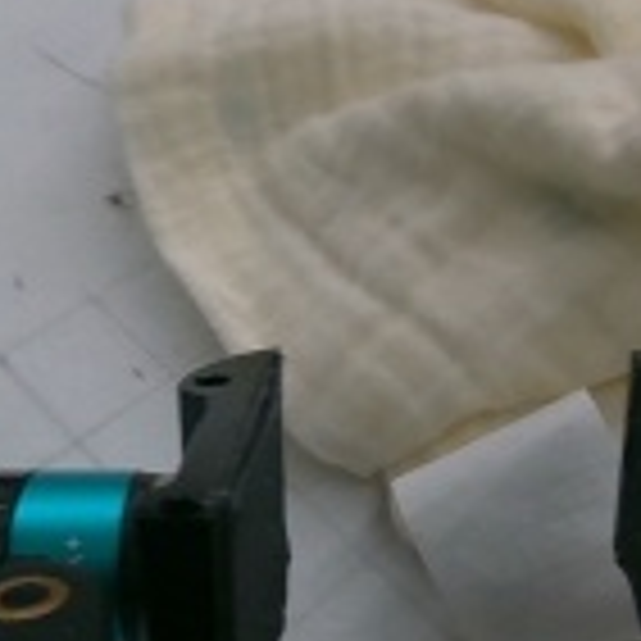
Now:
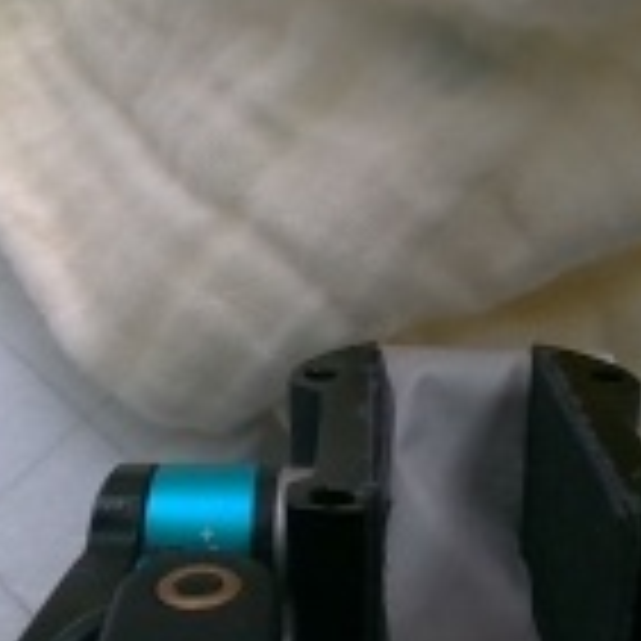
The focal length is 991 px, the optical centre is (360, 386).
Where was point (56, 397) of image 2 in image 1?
hidden
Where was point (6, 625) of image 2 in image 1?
hidden
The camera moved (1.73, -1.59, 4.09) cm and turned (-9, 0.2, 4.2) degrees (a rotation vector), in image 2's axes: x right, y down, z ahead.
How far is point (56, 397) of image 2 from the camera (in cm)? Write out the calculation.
Match in image 1: hidden, so can't triangulate
Depth by eye: about 12.2 cm
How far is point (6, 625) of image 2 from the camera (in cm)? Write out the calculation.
Match in image 1: hidden, so can't triangulate
Depth by eye: about 10.9 cm
